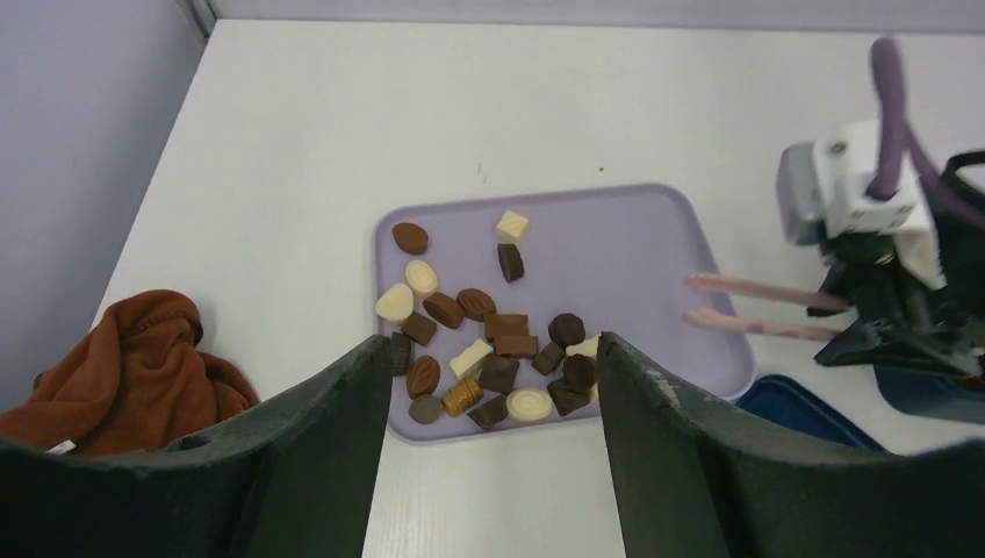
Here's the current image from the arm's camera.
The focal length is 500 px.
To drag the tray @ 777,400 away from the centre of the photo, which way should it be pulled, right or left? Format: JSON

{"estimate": "right"}

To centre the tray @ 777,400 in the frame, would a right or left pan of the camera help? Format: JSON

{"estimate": "right"}

